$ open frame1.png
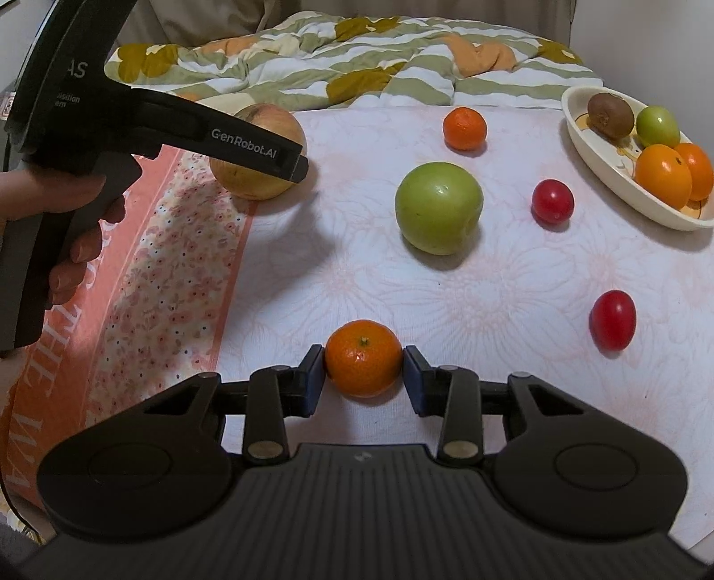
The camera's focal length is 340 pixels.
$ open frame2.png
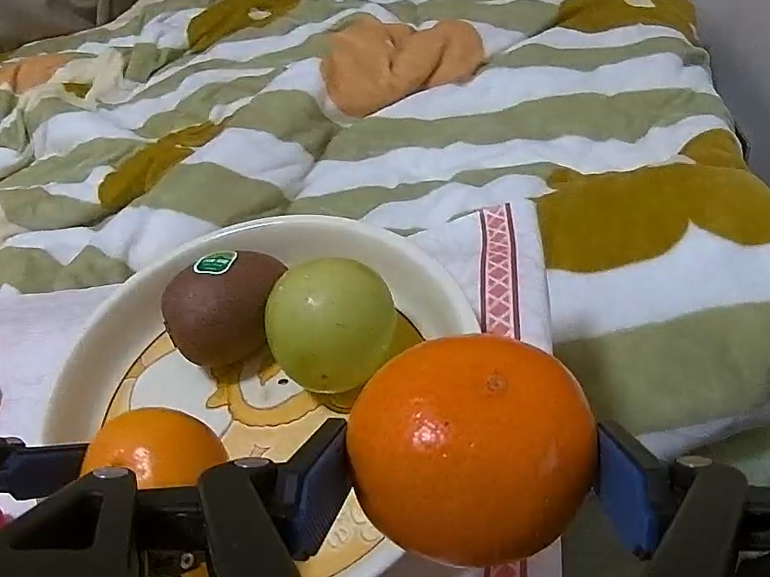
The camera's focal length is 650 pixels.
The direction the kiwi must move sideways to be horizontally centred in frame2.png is right.
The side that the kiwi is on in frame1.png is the right.
